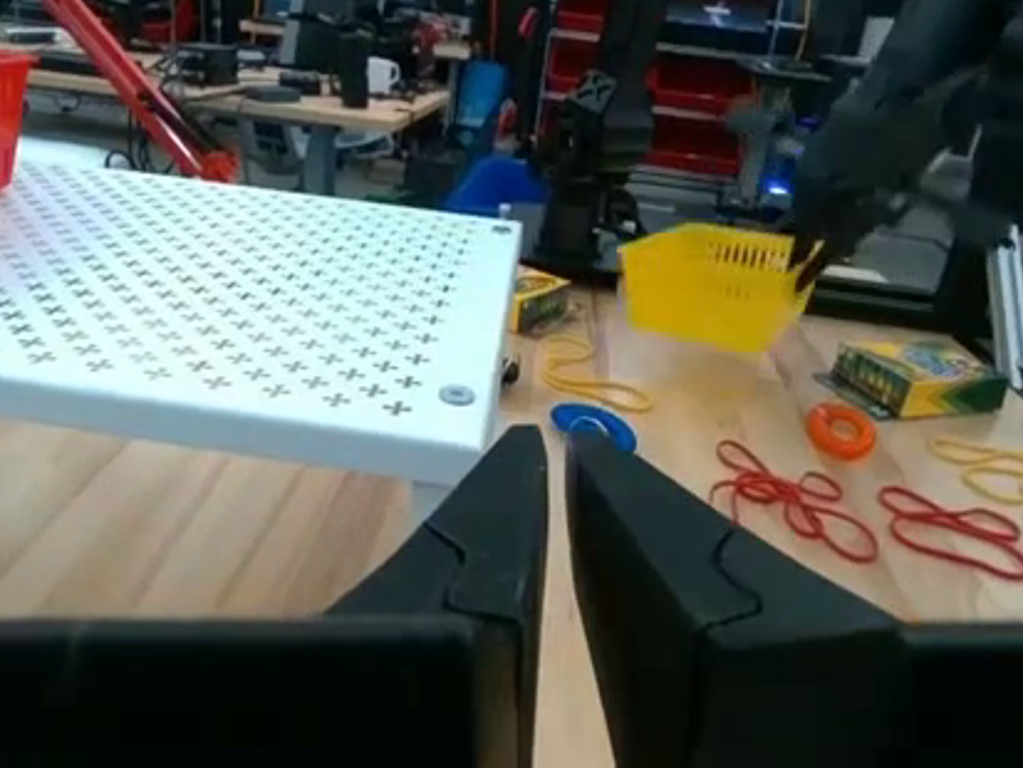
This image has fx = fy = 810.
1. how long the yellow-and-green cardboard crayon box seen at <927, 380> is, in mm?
~116 millimeters
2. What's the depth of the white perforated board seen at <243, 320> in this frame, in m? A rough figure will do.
~0.26 meters
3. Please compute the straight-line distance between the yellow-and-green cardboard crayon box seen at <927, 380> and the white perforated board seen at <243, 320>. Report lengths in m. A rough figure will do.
~0.50 meters
